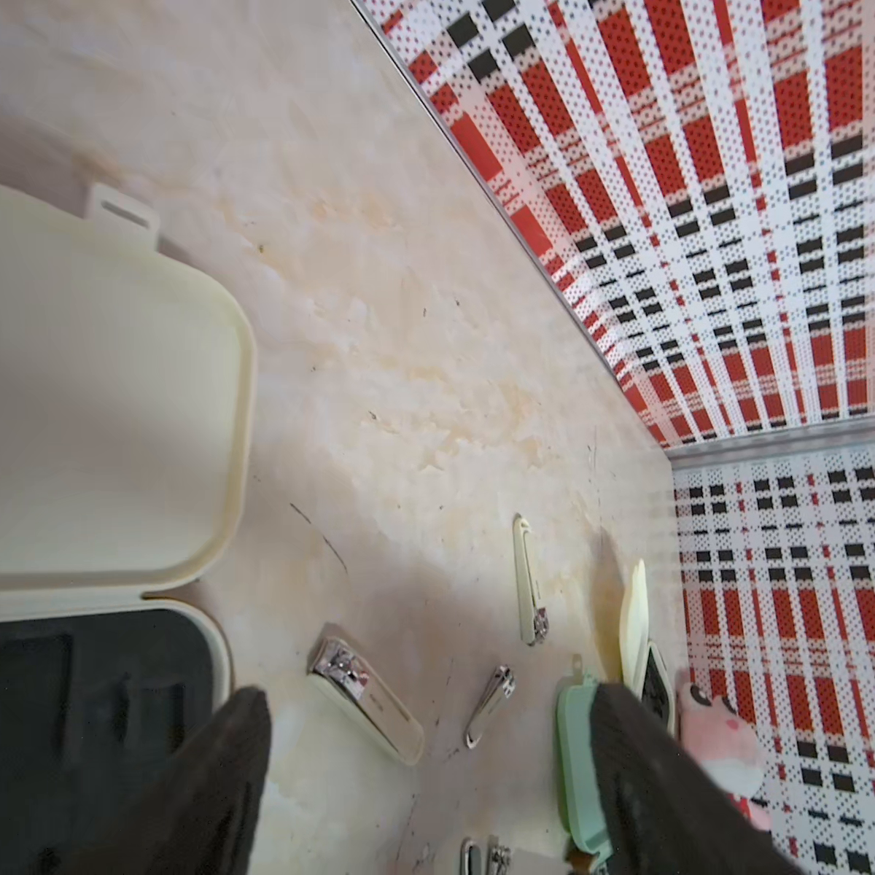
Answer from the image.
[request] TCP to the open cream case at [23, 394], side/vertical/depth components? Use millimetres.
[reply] 114 millimetres to the left, 35 millimetres up, 66 millimetres forward
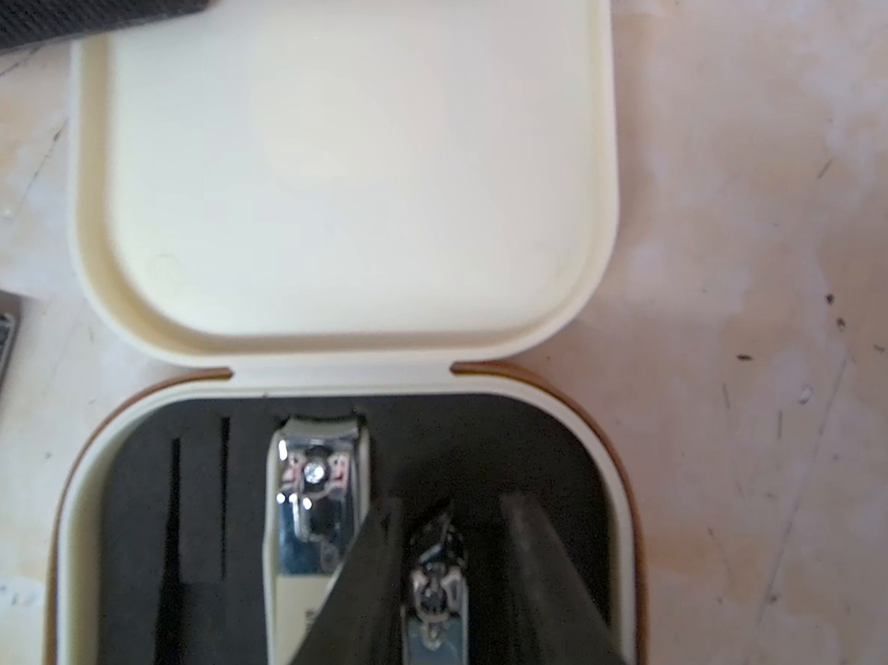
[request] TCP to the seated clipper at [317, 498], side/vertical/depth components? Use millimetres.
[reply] 25 millimetres to the left, 5 millimetres up, 5 millimetres forward
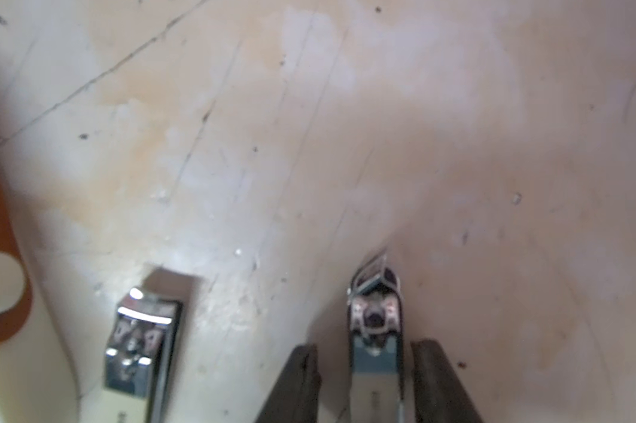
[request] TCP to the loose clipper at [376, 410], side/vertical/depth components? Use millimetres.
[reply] 4 millimetres to the right, 3 millimetres down, 4 millimetres back
